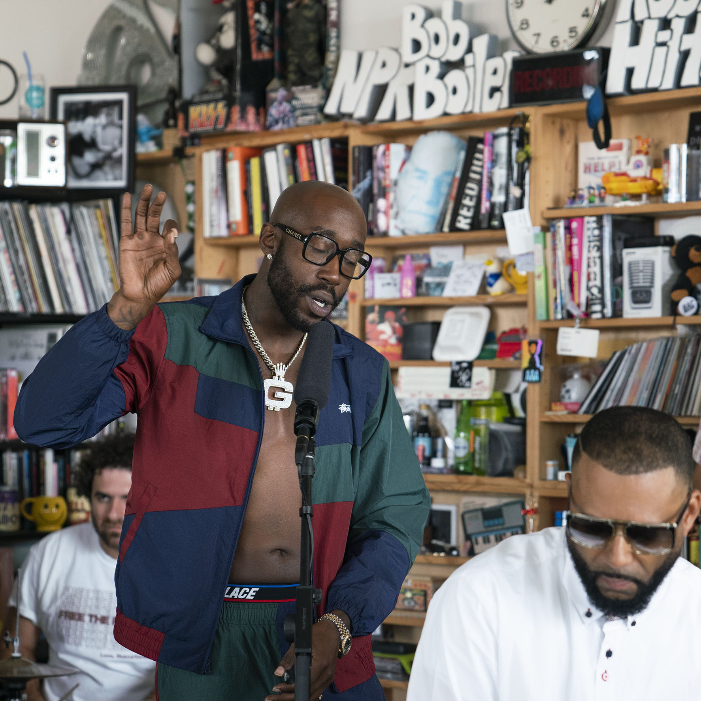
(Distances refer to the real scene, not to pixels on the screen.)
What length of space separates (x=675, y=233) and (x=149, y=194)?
234 centimetres

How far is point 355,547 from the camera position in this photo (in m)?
1.98

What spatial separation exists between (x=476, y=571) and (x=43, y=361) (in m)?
0.77

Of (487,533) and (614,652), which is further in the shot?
(487,533)

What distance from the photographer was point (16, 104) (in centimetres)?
535

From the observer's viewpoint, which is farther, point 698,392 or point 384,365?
point 698,392

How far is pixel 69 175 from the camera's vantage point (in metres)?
4.10

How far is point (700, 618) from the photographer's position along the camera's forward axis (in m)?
1.73

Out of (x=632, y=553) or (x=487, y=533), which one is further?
(x=487, y=533)

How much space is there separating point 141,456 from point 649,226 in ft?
7.55

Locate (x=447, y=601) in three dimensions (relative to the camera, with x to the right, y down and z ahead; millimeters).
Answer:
(154, 400, 1697)

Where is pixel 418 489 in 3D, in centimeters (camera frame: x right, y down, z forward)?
(13, 27, 208)

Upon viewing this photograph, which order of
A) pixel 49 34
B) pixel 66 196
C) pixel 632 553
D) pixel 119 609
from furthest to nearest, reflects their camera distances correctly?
pixel 49 34 > pixel 66 196 > pixel 119 609 > pixel 632 553

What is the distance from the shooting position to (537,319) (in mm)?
3632

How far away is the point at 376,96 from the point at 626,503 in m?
2.68

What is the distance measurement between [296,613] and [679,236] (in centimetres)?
258

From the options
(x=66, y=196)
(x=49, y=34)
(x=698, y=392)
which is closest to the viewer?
(x=698, y=392)

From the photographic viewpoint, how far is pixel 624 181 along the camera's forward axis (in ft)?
11.6

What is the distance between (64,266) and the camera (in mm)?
4018

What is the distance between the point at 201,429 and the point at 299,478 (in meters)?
0.39

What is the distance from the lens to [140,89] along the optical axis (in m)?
4.79

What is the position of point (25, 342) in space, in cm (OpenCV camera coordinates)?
(-121, -3, 398)

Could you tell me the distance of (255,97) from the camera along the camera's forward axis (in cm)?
426
